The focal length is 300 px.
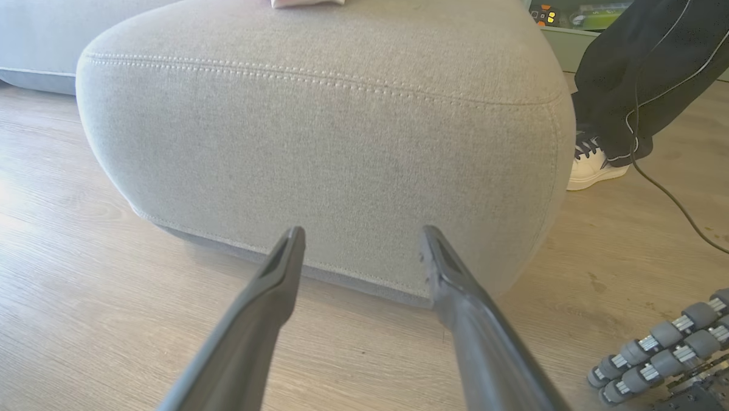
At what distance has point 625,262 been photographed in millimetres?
536

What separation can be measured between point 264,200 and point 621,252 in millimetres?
653

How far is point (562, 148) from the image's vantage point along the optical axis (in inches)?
9.47

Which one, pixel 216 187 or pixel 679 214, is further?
pixel 679 214

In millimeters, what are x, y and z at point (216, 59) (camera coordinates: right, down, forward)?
(-136, -134, 272)

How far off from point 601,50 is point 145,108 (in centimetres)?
85.6

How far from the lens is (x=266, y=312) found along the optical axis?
0.073 metres

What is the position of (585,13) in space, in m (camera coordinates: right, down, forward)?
(0.970, -0.847, 1.229)

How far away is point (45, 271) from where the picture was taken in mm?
503

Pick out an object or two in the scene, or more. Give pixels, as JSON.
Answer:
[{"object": "cable", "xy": [684, 216]}]

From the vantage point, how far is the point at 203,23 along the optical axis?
0.303m

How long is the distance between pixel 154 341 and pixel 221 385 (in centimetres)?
47.6

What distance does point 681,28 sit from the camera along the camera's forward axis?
0.459 m

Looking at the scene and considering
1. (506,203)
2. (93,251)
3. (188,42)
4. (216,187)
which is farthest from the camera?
(93,251)

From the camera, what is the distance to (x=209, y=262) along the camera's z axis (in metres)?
0.526

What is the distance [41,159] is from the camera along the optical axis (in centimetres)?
74.9

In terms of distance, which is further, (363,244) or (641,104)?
(641,104)
